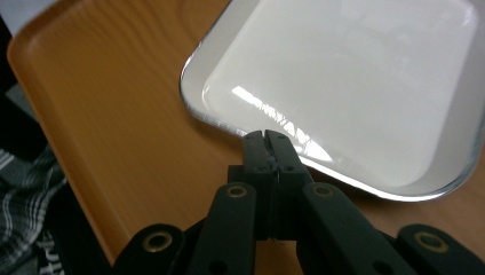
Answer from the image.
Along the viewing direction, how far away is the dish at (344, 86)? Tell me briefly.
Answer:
The distance from the camera to the dish at (344, 86) is 5.8 inches.
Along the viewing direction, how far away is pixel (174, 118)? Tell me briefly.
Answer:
The distance from the camera to pixel (174, 118) is 6.5 inches.
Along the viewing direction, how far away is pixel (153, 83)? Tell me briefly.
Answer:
The distance from the camera to pixel (153, 83) is 7.2 inches.
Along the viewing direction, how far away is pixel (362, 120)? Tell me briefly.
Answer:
The distance from the camera to pixel (362, 120) is 5.4 inches.
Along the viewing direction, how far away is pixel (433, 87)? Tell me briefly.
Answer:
The distance from the camera to pixel (433, 87) is 5.3 inches.
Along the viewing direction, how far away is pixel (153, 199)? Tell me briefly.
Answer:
The distance from the camera to pixel (153, 199) is 5.8 inches.
